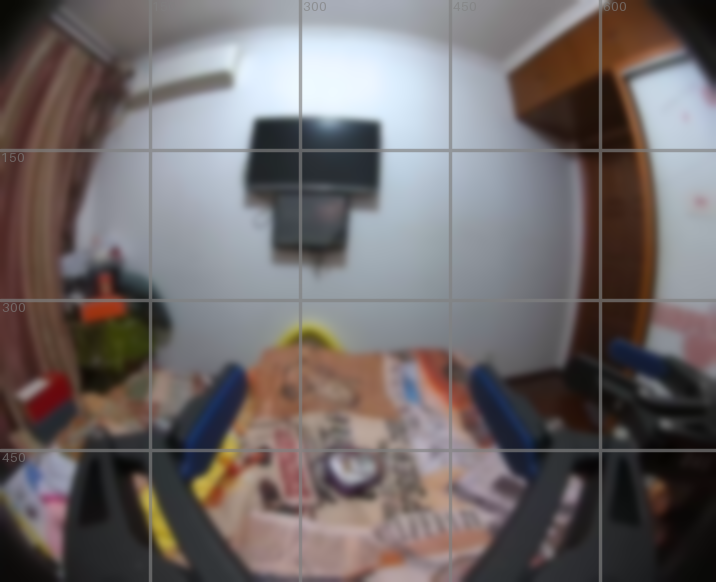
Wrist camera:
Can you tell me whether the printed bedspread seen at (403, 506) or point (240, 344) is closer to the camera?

The printed bedspread seen at (403, 506)

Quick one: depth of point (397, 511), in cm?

30 centimetres

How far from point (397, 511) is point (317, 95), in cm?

189 centimetres

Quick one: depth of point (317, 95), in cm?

139 centimetres

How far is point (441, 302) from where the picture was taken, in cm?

167 centimetres

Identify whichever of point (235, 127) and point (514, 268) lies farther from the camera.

Point (514, 268)

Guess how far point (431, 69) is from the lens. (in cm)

144 centimetres

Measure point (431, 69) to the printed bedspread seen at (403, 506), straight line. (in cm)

222 centimetres

